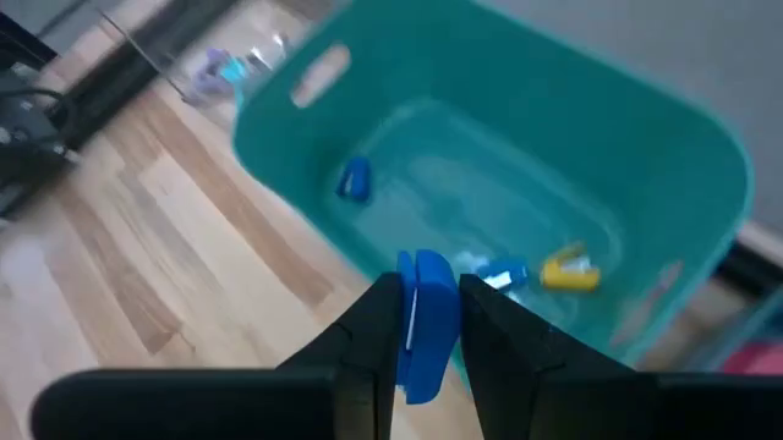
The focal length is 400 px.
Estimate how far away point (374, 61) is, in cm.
33.0
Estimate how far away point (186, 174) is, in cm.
42.5
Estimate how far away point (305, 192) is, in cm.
33.4
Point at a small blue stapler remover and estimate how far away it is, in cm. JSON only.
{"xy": [421, 324], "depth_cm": 9.7}
